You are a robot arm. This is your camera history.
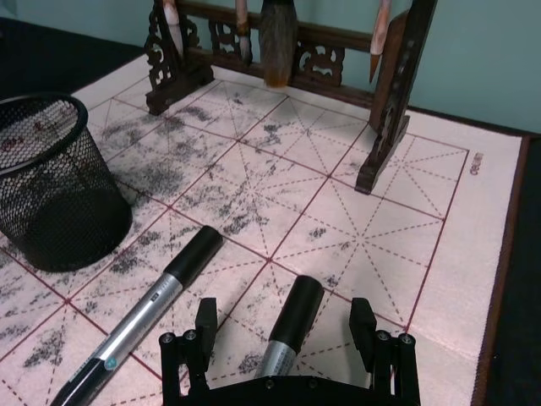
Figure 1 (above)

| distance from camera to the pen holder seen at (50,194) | 20 cm |
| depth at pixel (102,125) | 37 cm |
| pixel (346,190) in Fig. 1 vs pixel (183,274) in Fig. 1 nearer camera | Pixel (183,274) in Fig. 1 |
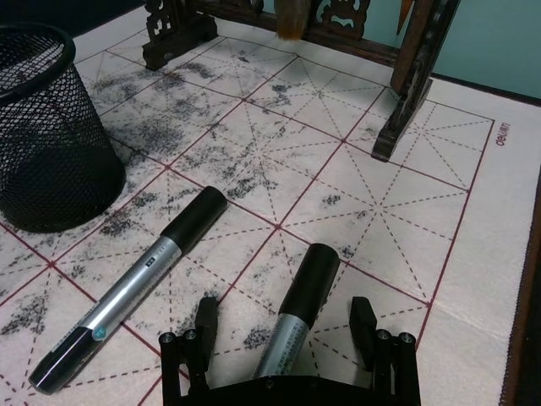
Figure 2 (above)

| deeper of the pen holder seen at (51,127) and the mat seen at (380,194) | The mat |
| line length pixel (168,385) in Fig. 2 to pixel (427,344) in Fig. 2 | 13 cm |
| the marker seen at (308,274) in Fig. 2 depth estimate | 18 cm |
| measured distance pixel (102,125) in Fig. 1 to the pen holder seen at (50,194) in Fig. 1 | 20 cm |
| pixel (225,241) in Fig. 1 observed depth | 26 cm |
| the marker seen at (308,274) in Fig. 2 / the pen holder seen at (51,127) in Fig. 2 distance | 16 cm |
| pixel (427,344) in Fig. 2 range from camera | 17 cm |
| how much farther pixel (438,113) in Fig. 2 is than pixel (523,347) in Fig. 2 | 13 cm |
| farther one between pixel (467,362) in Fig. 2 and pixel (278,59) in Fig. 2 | Pixel (278,59) in Fig. 2 |
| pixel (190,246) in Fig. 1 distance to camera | 23 cm |
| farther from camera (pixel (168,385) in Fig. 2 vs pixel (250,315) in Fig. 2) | Pixel (250,315) in Fig. 2 |
